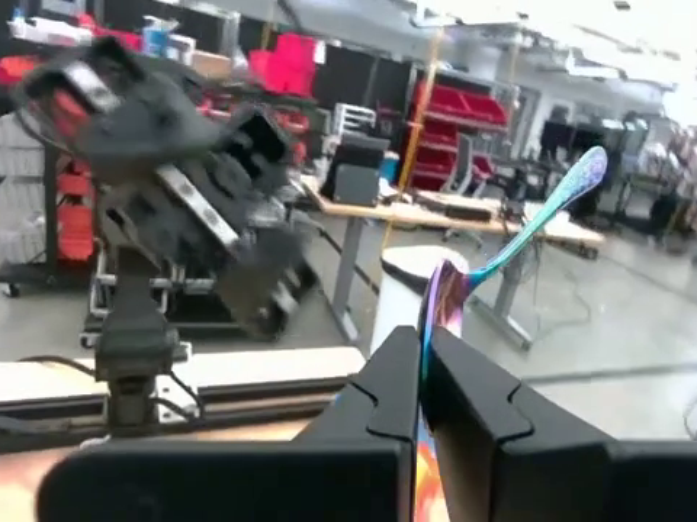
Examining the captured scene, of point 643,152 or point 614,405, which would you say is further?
point 643,152

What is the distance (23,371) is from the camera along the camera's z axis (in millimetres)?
660

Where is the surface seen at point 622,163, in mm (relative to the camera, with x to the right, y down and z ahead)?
(3352, -1199, 5536)

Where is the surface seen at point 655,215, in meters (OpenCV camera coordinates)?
(3.853, -0.573, 5.640)

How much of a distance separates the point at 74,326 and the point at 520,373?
235.0cm

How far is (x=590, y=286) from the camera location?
4475 mm

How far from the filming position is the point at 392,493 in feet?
0.114

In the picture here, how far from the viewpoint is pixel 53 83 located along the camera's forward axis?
0.717ft

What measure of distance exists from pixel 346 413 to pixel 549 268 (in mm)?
5120

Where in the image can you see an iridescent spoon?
[578, 181]

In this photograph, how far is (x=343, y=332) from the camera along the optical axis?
269.3cm

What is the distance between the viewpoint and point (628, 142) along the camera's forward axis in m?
5.449

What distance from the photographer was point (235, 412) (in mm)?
661

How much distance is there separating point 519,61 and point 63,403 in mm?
5565

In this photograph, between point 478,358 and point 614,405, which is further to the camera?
point 614,405

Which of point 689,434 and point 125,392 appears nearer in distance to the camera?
point 125,392

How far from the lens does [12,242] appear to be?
2426mm

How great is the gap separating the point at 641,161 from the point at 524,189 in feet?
10.456
